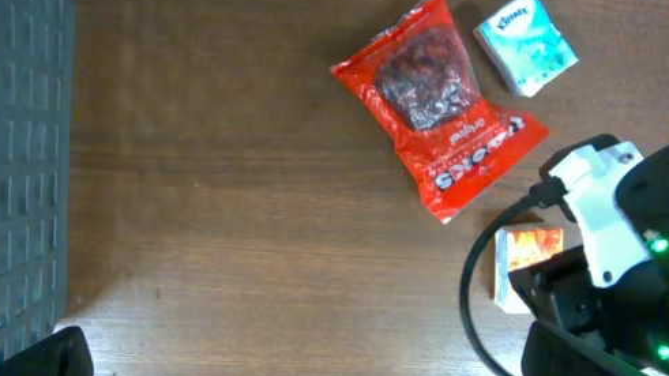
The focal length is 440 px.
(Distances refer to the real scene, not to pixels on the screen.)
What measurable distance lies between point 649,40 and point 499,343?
0.311m

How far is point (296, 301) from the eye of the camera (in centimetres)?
41.1

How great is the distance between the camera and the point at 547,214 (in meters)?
0.420

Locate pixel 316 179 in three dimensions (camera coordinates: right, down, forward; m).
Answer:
(-0.017, -0.008, 0.405)

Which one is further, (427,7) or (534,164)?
(534,164)

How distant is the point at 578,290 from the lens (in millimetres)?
249

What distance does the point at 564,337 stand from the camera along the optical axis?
0.086 metres

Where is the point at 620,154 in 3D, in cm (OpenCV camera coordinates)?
(15.9, -1.9, 25.4)

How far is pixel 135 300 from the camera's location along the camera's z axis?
0.402m

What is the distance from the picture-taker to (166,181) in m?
0.397

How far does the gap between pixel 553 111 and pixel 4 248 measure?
1.502 feet

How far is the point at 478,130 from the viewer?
1.225ft

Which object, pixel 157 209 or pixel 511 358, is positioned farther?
pixel 511 358

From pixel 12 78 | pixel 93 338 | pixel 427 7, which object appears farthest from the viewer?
pixel 93 338

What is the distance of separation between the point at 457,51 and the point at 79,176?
350mm

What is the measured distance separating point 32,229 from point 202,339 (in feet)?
0.576

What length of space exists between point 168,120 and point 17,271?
0.170 metres

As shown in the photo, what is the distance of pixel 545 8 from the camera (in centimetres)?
40.8

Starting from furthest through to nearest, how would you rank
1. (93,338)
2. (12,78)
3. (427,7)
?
(93,338) > (427,7) > (12,78)

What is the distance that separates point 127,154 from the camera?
1.292 ft

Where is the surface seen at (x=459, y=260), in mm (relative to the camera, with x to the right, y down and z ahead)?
(116, 68, 417)

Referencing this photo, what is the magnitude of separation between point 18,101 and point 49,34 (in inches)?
2.82

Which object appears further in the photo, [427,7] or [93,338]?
[93,338]
